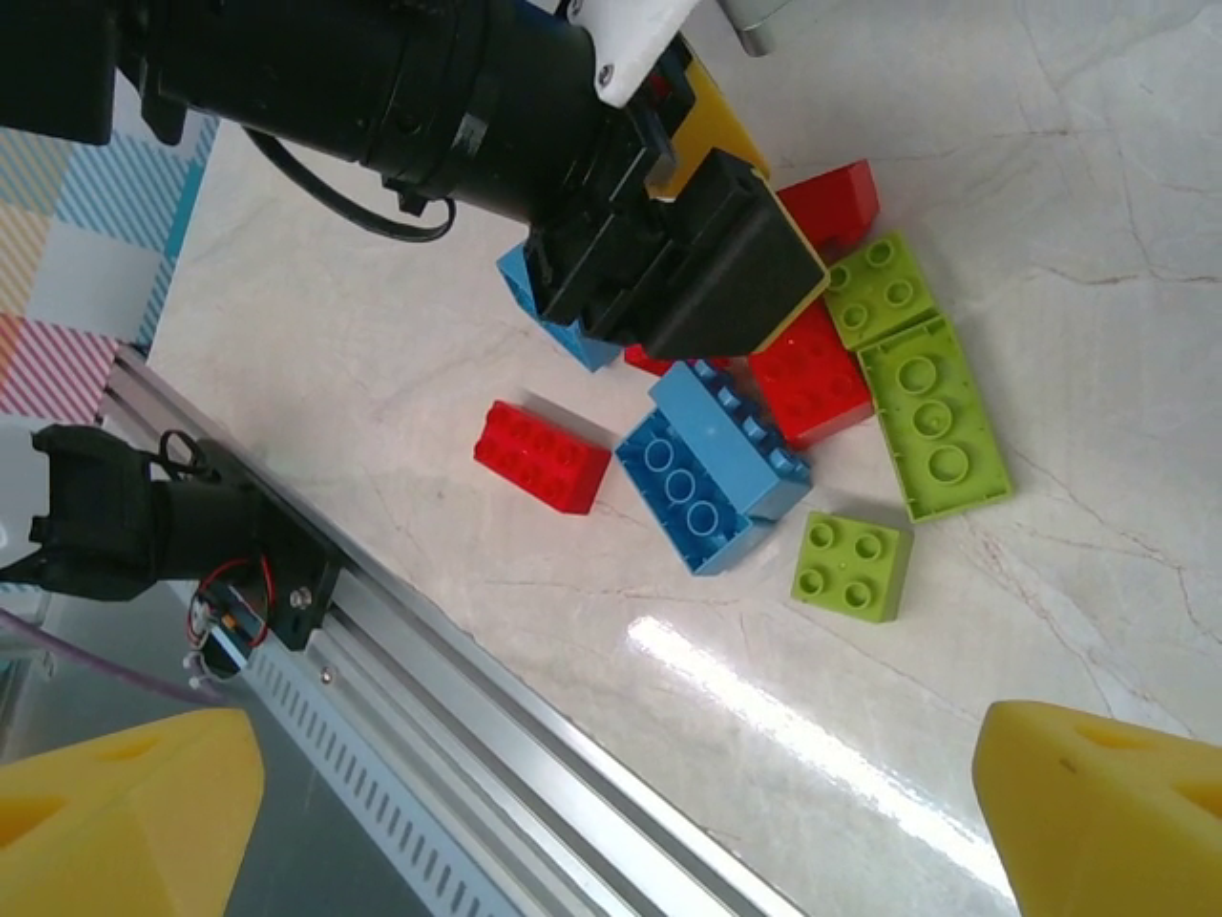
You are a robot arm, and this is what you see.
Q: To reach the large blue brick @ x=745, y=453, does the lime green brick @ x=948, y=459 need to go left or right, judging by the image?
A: left
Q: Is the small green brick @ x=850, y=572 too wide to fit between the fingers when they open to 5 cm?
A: no
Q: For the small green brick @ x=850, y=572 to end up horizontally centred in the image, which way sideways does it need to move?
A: left
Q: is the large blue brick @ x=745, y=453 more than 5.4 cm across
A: no
